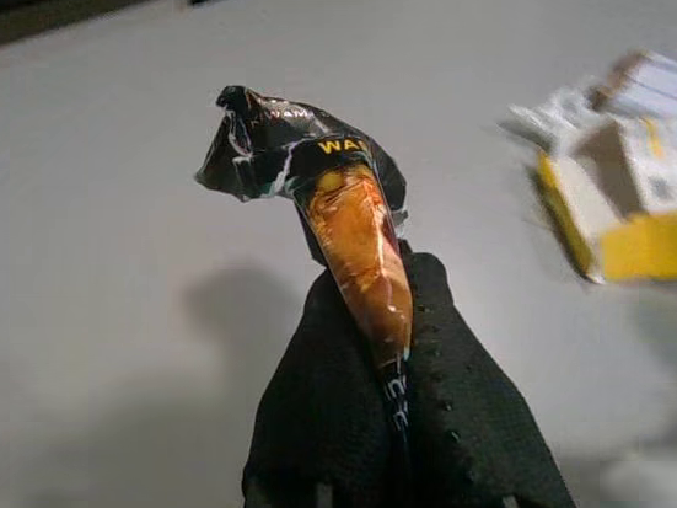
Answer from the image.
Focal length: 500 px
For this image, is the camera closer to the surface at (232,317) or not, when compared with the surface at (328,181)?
No
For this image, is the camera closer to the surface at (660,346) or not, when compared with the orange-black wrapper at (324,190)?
No
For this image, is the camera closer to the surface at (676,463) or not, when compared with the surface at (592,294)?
Yes
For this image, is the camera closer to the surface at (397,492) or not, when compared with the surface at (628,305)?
Yes
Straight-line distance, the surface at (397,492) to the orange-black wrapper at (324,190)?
4.1 centimetres
